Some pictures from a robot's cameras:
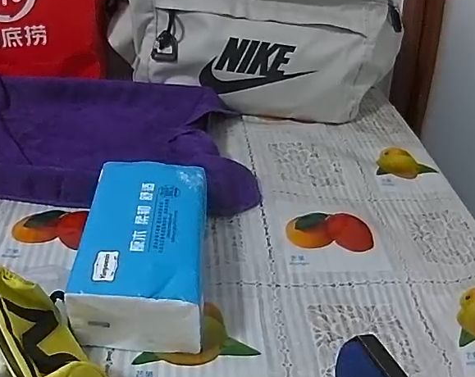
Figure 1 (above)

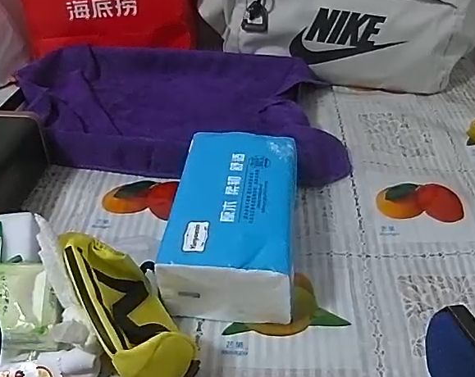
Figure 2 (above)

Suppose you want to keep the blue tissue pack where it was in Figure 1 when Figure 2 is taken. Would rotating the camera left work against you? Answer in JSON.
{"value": "yes"}

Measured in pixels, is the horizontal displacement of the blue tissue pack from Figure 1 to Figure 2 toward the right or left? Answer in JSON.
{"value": "right"}

